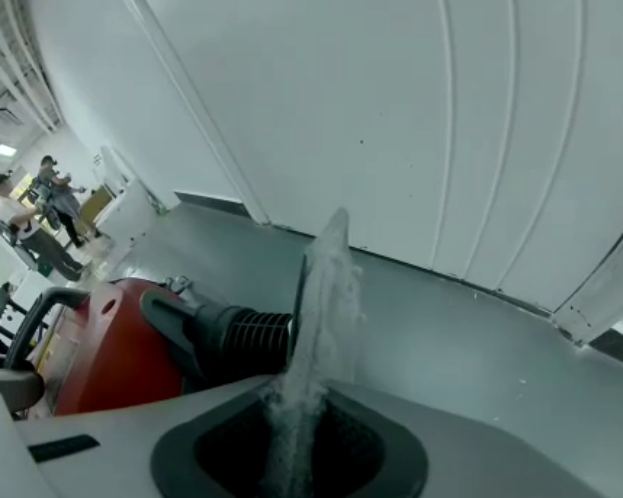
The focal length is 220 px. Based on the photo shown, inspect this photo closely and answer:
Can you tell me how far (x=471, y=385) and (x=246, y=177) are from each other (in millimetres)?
812

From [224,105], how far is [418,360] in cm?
74.3

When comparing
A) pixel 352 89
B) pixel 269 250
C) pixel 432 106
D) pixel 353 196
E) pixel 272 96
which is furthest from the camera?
pixel 269 250

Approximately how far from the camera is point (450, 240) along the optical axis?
1.353 feet

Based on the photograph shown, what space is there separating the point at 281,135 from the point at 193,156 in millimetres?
554

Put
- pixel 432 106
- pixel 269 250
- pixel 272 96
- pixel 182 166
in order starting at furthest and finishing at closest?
pixel 182 166 → pixel 269 250 → pixel 272 96 → pixel 432 106

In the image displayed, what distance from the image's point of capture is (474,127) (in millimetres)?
248

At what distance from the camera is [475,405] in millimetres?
313

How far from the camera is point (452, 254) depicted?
436mm

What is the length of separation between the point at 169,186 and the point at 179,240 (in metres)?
0.605

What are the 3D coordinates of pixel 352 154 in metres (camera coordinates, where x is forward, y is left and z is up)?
(0.411, -0.079, 0.182)

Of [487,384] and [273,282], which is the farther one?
[273,282]

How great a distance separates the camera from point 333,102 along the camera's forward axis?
346mm

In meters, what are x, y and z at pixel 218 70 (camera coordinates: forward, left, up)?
(0.398, 0.198, 0.404)

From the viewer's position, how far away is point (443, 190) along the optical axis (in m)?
0.351

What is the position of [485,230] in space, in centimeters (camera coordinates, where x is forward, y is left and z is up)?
(34.4, -31.2, 3.8)

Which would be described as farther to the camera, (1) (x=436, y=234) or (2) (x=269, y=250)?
(2) (x=269, y=250)

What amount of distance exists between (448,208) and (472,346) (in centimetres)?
28.9

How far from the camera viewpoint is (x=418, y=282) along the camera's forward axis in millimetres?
519

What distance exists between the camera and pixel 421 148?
0.321 m

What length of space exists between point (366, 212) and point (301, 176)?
18.4 centimetres

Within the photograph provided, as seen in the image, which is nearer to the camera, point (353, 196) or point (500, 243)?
point (500, 243)

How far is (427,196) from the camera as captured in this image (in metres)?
0.380
